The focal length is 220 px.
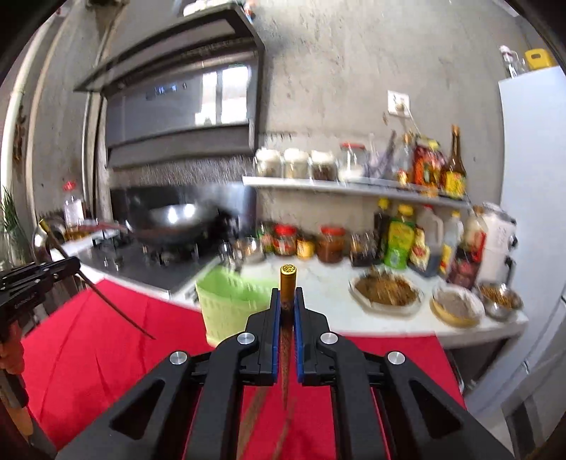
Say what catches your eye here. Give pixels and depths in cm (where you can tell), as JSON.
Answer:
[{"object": "red cloth-covered table", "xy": [106, 336]}, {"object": "white countertop", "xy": [336, 279], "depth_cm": 67.9}, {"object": "pale green slotted plastic basket", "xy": [229, 304], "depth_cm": 33.8}]

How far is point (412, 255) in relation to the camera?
2.368 ft

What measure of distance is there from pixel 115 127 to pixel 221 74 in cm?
66.7

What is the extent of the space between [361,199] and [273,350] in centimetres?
76.9

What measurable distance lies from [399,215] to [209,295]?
678 mm

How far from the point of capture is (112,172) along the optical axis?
36.18 inches

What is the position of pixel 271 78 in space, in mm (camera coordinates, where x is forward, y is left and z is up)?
(658, 54, 622)

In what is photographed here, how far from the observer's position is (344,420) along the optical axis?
1.54 inches

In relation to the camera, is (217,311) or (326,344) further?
(217,311)

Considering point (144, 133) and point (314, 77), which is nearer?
point (314, 77)

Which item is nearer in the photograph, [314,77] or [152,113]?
[314,77]

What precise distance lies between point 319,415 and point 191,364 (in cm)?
31.1

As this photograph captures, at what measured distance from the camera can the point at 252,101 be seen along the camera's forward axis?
2.133 feet

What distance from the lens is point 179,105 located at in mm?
690

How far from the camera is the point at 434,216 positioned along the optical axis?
65.0 cm

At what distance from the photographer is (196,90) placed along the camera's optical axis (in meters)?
0.66

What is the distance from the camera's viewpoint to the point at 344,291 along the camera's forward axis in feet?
2.01

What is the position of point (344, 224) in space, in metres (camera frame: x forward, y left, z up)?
(0.804, -0.223, 0.066)
